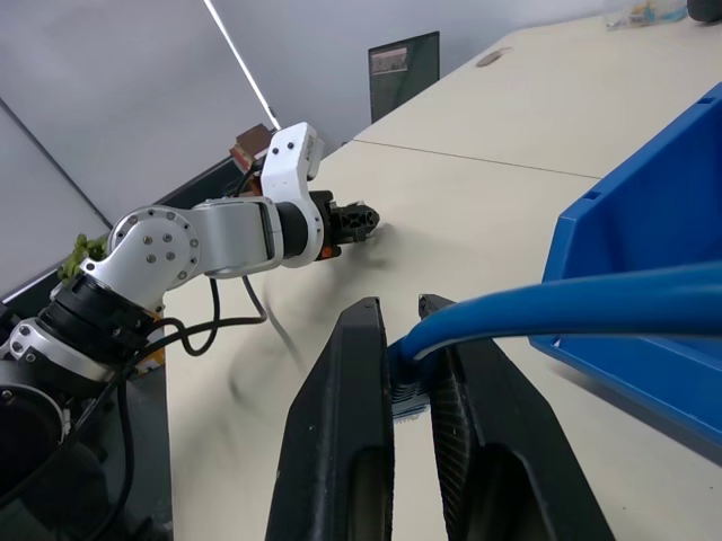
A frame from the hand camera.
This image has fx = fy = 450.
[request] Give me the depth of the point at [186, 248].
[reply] 29.2 centimeters
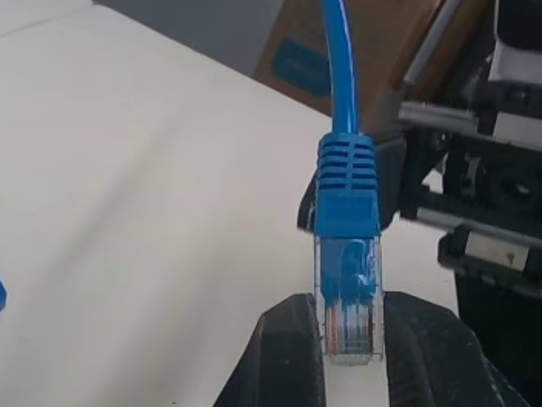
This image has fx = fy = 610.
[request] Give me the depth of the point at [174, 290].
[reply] 32.0 centimeters
